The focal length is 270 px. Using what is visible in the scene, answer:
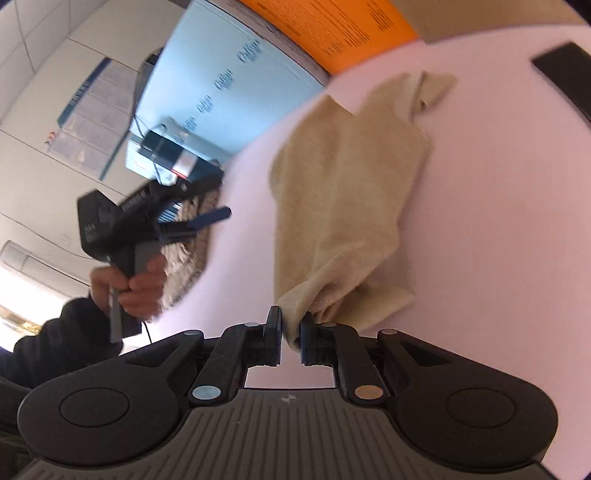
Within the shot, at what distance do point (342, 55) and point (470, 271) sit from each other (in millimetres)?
404

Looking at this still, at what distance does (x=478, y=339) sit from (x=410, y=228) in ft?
0.328

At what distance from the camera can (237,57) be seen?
1.300ft

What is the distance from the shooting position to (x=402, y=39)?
292 millimetres

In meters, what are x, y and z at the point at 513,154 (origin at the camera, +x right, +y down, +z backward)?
(0.168, -0.067, -0.142)

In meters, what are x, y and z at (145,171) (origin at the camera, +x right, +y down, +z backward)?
(-0.606, -0.319, -1.044)

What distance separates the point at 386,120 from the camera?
236 millimetres

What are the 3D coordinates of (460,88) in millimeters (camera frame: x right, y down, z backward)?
(174, -158, -201)

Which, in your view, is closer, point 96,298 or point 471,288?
point 471,288

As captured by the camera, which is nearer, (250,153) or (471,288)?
(471,288)

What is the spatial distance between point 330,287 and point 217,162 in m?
0.650

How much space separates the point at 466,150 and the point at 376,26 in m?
0.268

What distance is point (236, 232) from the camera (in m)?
0.451

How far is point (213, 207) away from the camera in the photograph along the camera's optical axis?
0.598 metres

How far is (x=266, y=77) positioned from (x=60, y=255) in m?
2.442

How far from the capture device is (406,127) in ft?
0.734

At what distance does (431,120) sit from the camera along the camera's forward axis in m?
0.218

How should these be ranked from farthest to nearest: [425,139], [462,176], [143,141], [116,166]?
[116,166]
[143,141]
[425,139]
[462,176]

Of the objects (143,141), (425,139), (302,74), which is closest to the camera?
(425,139)

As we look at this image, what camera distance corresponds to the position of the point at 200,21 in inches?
12.83

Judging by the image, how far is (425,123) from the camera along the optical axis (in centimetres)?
22.3

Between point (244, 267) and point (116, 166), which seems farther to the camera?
point (116, 166)
